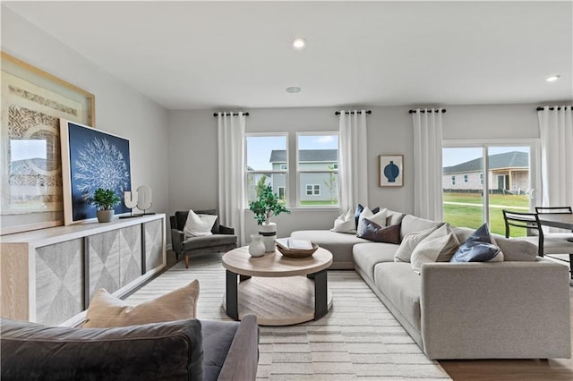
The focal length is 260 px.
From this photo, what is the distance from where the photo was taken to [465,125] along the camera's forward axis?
475cm

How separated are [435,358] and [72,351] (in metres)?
1.97

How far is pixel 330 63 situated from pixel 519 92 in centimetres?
335

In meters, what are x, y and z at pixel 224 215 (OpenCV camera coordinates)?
(-1.14, 0.45, 4.77)

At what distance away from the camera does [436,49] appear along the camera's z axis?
2805 millimetres

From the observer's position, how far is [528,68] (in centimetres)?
329

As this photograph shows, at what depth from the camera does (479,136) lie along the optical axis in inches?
187

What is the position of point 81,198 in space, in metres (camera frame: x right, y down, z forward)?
(-2.10, 0.09, 2.67)

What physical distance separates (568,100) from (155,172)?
7258mm

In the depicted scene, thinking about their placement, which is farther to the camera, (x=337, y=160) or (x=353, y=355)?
(x=337, y=160)

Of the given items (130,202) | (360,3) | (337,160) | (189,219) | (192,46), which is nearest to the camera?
(360,3)

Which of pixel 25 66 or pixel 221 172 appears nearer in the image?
pixel 25 66

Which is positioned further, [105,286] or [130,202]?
[130,202]

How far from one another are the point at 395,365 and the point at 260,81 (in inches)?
135

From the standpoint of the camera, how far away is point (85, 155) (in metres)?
2.74

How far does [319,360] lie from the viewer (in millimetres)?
1744

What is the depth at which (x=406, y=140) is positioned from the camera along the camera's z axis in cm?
480

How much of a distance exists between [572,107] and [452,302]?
525 cm

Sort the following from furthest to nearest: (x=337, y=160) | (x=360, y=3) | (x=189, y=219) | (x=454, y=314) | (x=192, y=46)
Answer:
(x=337, y=160)
(x=189, y=219)
(x=192, y=46)
(x=360, y=3)
(x=454, y=314)

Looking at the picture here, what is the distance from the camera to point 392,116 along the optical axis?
4.79 metres

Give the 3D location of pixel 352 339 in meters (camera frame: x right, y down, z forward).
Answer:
(0.50, 1.13, 1.98)

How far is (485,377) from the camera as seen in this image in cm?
158

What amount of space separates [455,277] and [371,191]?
127 inches
